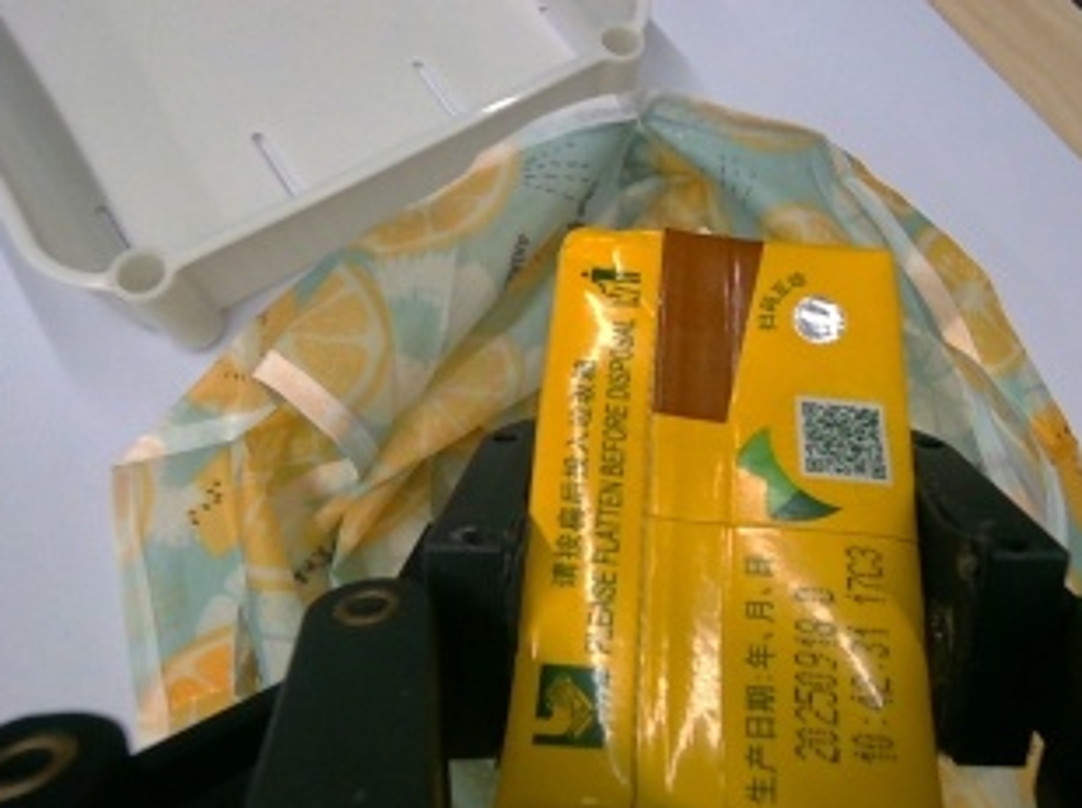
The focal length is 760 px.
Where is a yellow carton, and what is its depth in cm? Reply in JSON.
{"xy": [726, 526], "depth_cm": 8.0}
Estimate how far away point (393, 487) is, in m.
0.19
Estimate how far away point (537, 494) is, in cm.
8.2
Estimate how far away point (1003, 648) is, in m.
0.07
